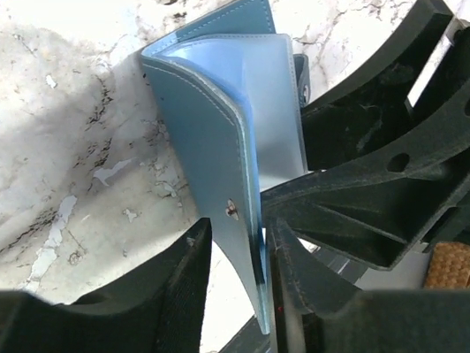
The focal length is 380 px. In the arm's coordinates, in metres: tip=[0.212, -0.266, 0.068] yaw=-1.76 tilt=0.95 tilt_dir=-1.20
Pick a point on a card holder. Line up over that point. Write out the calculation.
Card holder: at (246, 103)
Spot straight below the gripper: (238, 225)
Offset right in the image ~ -0.003 m
Offset up in the image ~ 0.049 m
Image right, in the arm's axes = (cos(yaw), sin(yaw)) = (cos(-1.76), sin(-1.76)) = (-0.188, -0.982)
Image up, in the arm's axes = (-sin(yaw), cos(yaw)) = (0.982, -0.188)
Move = offset right * image right + offset up * image up = -0.003 * (-0.188, -0.982) + 0.049 * (0.982, -0.188) = (0.049, -0.006) m
Goal = tip + move = (0.212, -0.266) + (0.049, -0.006) = (0.261, -0.272) m
Length of the move = sqrt(0.049**2 + (-0.006)**2) = 0.049 m
Lined up already (within 0.02 m)? 0.049 >= 0.02, so no
